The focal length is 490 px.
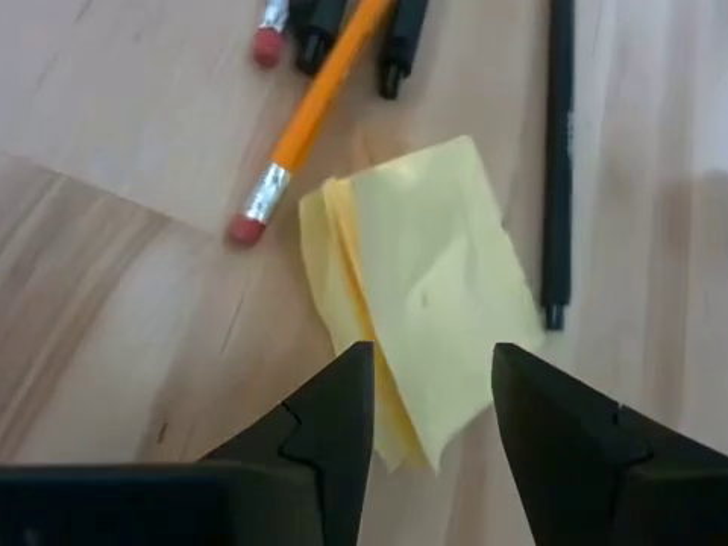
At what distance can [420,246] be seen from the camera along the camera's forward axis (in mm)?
147

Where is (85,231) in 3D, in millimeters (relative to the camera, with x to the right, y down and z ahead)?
(-57, -8, 103)

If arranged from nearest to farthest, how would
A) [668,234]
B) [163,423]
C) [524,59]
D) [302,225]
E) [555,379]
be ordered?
1. [555,379]
2. [163,423]
3. [302,225]
4. [524,59]
5. [668,234]

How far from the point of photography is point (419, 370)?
14.1 centimetres

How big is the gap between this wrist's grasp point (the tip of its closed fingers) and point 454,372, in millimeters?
42

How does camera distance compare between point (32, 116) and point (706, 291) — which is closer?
point (32, 116)

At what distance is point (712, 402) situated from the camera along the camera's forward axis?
229 mm

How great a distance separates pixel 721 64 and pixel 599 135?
0.152 meters

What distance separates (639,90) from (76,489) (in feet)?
0.867

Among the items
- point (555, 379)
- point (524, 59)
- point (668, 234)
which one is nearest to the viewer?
point (555, 379)

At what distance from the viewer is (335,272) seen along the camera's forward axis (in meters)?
0.131

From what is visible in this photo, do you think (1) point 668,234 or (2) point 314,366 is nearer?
(2) point 314,366

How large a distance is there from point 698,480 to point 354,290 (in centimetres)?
9.7

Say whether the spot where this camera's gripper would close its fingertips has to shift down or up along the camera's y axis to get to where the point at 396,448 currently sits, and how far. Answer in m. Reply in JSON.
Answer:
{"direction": "down", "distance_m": 0.028}

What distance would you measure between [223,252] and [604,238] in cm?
15.5

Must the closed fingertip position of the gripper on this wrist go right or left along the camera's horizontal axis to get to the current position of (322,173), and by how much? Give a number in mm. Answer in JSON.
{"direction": "left", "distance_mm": 27}

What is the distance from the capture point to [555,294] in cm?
17.1

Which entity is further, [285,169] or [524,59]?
[524,59]

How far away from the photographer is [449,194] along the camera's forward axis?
0.156 m

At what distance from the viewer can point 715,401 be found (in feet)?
0.757

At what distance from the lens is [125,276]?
106 mm

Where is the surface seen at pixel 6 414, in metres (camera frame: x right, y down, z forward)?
(-0.065, 0.026, 0.093)

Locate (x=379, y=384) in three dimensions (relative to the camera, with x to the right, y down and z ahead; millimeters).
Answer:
(5, 30, 134)

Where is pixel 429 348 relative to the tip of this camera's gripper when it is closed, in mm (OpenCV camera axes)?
(3, 2, 36)

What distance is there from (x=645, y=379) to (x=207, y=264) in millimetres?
185

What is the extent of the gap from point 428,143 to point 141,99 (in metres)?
0.081

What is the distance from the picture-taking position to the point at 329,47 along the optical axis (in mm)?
133
